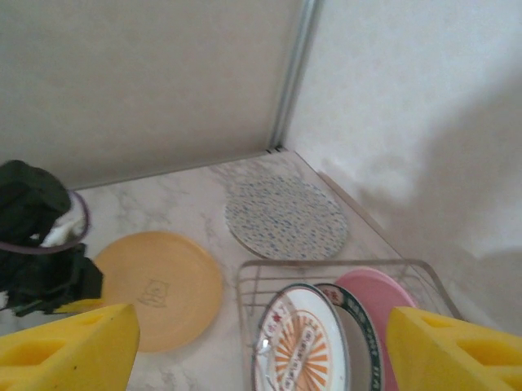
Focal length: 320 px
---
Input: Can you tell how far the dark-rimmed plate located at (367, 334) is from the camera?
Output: About 322 millimetres from the camera.
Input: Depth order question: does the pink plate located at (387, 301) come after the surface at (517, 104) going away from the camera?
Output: No
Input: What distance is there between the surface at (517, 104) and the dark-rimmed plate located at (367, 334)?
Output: Straight line: 371 millimetres.
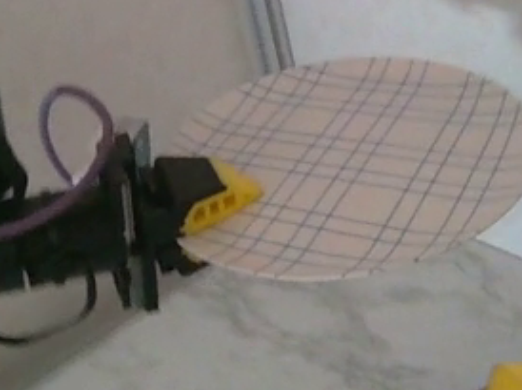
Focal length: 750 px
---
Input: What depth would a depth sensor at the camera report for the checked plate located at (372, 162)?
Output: 491 millimetres, roughly.
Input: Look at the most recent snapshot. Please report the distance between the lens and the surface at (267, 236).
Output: The depth is 452 millimetres.
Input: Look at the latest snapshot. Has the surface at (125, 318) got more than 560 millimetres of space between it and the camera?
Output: Yes
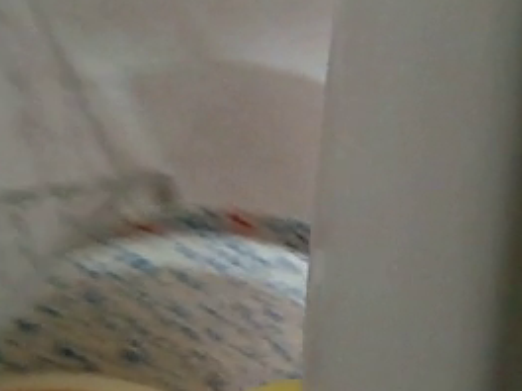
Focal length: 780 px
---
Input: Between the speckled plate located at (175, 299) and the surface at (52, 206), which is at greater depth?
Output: The surface at (52, 206), by depth.
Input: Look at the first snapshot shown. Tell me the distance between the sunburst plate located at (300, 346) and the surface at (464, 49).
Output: Around 476 millimetres.
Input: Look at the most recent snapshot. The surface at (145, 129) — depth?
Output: Approximately 527 millimetres.
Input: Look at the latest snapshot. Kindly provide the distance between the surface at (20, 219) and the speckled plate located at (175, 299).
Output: They're about 159 millimetres apart.
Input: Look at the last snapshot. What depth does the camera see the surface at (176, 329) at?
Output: 355 millimetres, roughly.
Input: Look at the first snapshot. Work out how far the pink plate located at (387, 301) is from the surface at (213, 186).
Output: Just about 457 millimetres.
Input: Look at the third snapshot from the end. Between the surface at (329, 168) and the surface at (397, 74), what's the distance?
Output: Estimated: 272 millimetres.
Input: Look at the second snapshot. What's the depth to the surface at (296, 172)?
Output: It's 501 millimetres away.
